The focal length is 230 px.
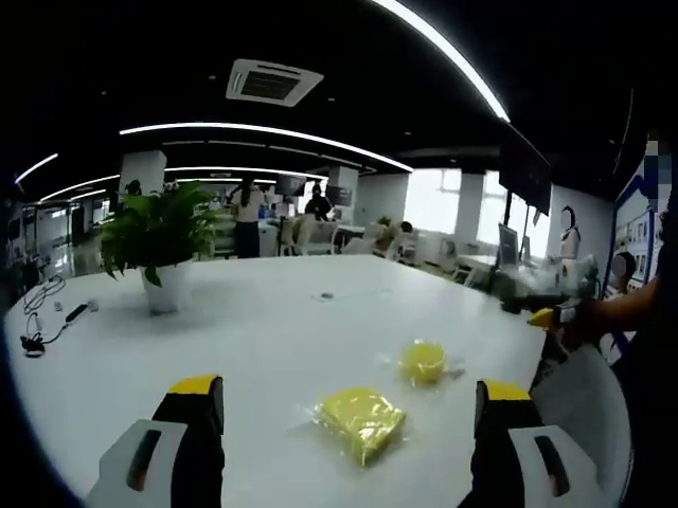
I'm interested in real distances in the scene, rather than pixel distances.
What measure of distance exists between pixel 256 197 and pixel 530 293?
282.6 cm

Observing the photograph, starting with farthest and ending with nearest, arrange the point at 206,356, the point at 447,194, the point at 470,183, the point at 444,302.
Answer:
1. the point at 447,194
2. the point at 470,183
3. the point at 444,302
4. the point at 206,356

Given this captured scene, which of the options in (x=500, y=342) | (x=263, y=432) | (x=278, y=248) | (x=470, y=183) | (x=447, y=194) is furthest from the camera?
(x=447, y=194)

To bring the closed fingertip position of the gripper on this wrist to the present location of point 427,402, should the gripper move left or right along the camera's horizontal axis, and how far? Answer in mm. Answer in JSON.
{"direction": "right", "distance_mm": 125}

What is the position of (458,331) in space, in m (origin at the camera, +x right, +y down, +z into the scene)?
(0.292, 0.156, 0.542)

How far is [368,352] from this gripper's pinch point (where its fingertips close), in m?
0.32

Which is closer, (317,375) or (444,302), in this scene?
(317,375)

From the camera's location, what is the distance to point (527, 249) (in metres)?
1.63

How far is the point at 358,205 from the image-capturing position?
6374 millimetres

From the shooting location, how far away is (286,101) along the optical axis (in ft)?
6.79

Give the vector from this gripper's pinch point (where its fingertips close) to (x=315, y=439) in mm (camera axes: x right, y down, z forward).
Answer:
(-40, 153, 94)

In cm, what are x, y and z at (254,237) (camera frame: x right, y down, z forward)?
(-121.5, -46.6, 265.0)

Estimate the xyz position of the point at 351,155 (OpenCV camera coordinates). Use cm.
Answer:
(2.7, -300.7, 508.8)

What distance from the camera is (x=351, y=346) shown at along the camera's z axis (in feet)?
1.45

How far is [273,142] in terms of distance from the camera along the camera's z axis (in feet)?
13.97

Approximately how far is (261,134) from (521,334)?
5235 mm

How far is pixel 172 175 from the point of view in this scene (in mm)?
3986

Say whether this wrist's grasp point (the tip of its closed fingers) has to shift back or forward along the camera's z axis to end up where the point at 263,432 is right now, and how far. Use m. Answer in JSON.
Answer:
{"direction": "forward", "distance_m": 0.088}

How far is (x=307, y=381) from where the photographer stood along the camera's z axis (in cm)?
32.4

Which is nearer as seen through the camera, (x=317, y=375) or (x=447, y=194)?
(x=317, y=375)

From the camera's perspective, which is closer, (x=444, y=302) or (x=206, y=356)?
(x=206, y=356)

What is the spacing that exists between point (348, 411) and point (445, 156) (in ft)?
15.48

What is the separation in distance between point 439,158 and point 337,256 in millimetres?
4354

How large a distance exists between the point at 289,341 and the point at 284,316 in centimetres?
10.9

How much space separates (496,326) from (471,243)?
13.127 feet

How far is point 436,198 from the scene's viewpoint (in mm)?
4703

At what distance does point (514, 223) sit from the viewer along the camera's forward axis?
10.931ft
